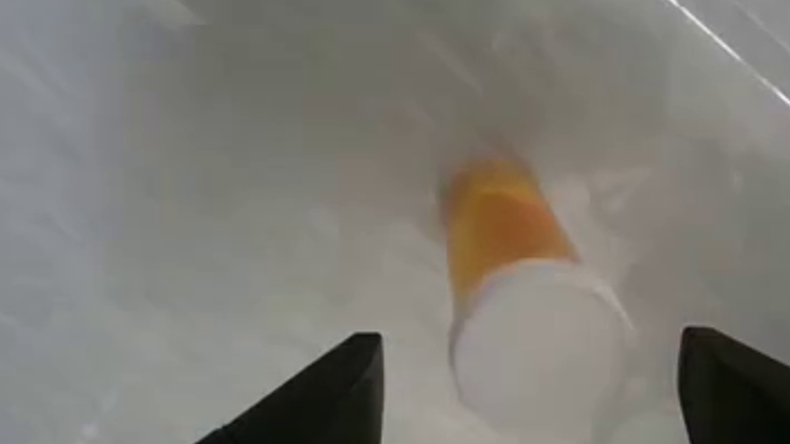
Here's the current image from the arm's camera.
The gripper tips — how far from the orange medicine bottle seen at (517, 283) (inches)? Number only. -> 1.0
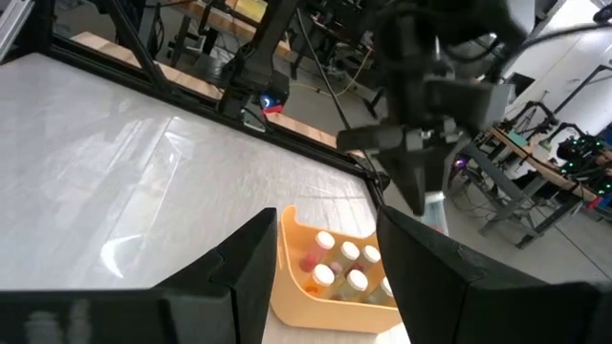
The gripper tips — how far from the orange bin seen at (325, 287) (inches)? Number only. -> 11.0
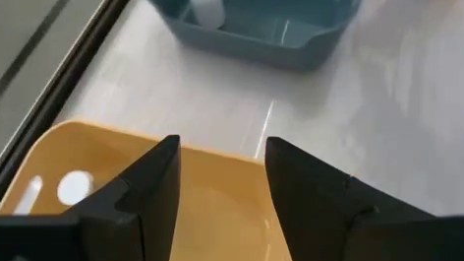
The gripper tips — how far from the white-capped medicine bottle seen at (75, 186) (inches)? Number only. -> 7.0
